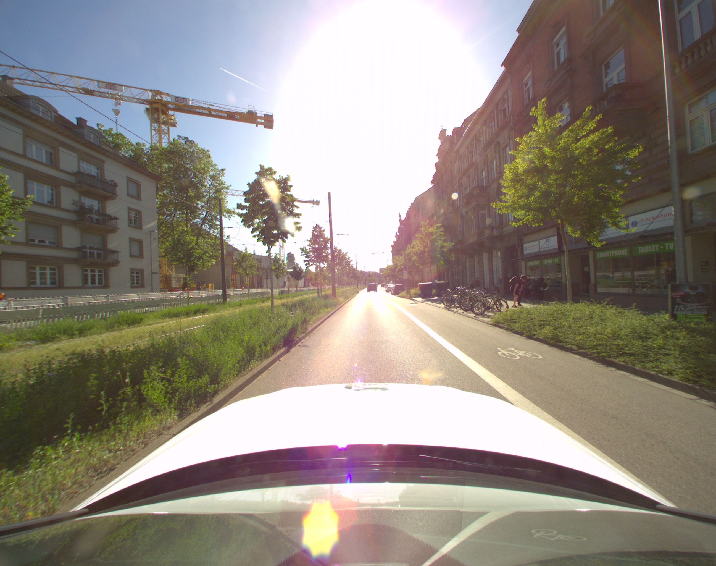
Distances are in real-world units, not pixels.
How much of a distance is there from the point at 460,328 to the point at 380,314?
5235mm

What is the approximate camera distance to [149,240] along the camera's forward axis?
30.2 m

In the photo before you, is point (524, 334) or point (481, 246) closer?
point (524, 334)

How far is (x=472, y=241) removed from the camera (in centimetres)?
2501

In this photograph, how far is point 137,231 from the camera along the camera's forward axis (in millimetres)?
28796

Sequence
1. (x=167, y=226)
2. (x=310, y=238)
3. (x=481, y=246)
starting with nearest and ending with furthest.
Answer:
(x=310, y=238) < (x=481, y=246) < (x=167, y=226)

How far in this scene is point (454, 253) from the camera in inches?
1072

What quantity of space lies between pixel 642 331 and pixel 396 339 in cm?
498

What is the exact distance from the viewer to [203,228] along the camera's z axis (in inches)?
1581

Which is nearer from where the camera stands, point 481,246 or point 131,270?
point 481,246

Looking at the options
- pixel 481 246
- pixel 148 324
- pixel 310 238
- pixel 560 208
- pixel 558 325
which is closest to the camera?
pixel 558 325

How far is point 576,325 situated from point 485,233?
17.6m

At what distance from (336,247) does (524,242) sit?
1764 cm

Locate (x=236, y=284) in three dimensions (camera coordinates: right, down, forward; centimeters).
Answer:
(-3425, 73, 7255)

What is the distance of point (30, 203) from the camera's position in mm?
9848

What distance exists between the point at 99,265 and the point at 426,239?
31508 millimetres

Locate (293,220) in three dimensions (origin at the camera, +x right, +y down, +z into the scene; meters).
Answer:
(-2.42, -2.11, 9.36)

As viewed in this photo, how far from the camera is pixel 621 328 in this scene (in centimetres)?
544

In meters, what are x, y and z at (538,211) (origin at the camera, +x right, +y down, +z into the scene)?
(5.94, -2.34, 9.07)

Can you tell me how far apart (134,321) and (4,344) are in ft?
14.8

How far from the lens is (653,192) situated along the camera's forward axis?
10.0 m

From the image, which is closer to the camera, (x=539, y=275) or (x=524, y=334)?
(x=524, y=334)

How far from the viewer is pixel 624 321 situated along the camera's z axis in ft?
17.9
